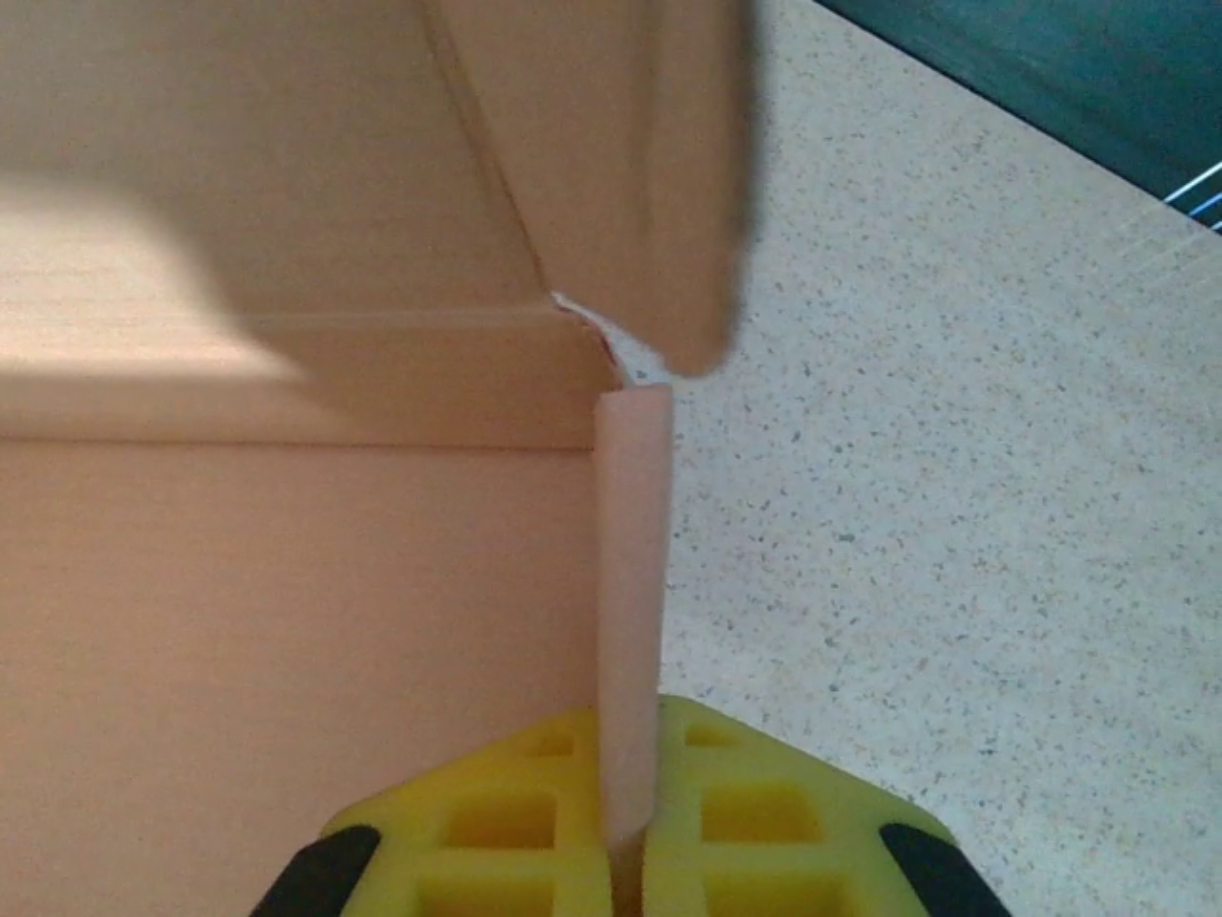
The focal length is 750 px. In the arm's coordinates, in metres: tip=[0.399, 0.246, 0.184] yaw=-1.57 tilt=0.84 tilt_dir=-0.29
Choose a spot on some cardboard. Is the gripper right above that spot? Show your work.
Cardboard: at (329, 533)
Going straight down, the gripper lands at: (470, 737)
Offset right in the picture ≈ -0.044 m
Offset up in the picture ≈ 0.043 m
Picture right, in the arm's axes = (cos(yaw), sin(yaw)) = (cos(-1.57), sin(-1.57)) = (0.001, -1.000)
Picture up, in the arm's axes = (-sin(yaw), cos(yaw)) = (1.000, 0.001)
Move = offset right · picture right + offset up · picture up = -0.044 · (0.001, -1.000) + 0.043 · (1.000, 0.001) = (0.043, 0.044) m
New position = tip + move = (0.399, 0.246) + (0.043, 0.044) = (0.442, 0.290) m
Length of the move = √(0.043² + 0.044²) = 0.062 m
Lined up (within 0.02 m)? 0.062 ≥ 0.02, so no
